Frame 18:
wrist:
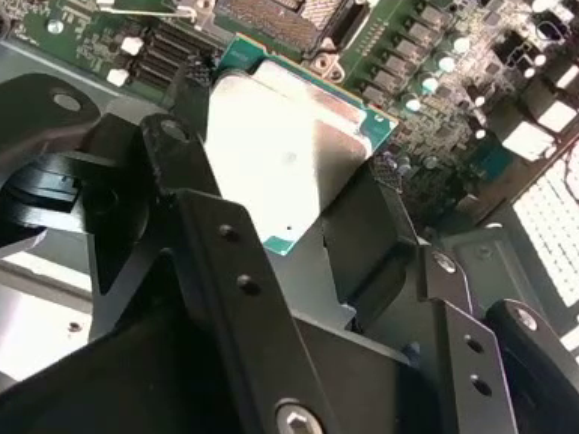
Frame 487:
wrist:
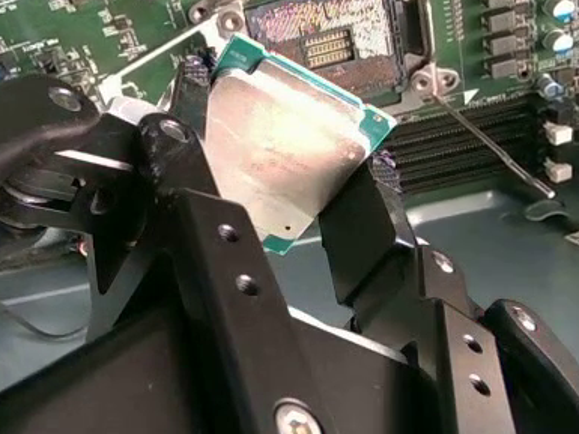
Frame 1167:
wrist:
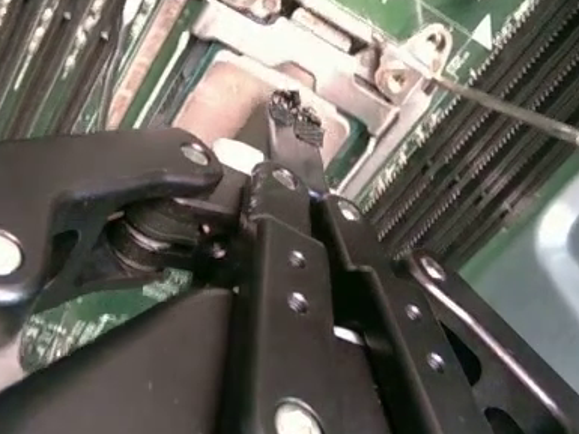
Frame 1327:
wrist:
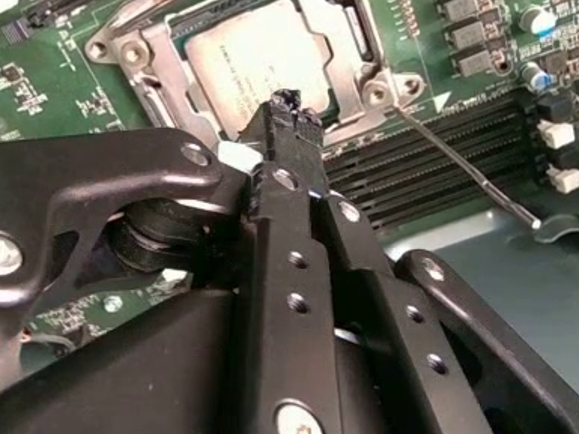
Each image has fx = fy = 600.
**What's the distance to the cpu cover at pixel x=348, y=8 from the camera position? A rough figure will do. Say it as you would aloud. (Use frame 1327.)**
eight inches

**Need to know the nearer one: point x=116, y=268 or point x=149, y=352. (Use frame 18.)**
point x=149, y=352

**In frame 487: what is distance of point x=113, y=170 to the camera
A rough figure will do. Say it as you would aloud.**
four inches

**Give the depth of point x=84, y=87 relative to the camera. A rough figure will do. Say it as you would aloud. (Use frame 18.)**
twelve inches

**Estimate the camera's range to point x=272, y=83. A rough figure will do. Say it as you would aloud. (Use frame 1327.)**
eight inches

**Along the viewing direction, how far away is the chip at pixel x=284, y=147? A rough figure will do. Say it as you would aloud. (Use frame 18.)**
six inches

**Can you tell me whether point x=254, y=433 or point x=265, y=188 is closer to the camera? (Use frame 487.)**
point x=254, y=433

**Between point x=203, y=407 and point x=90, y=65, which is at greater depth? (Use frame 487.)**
point x=90, y=65

